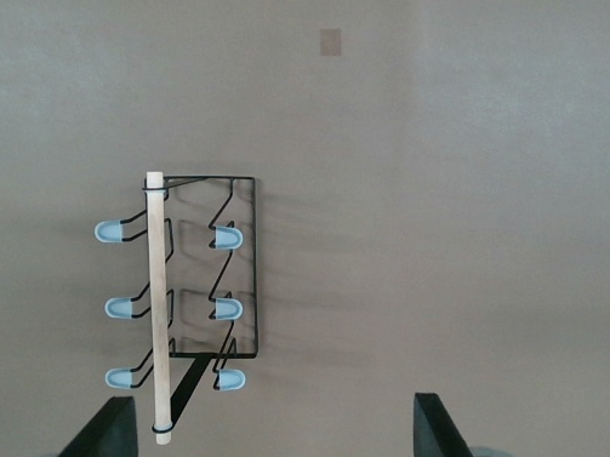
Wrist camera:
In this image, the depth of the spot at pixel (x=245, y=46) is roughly 535 mm.
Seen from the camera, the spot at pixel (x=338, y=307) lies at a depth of 585 mm.
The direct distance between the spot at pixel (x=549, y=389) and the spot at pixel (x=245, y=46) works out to 567 mm.
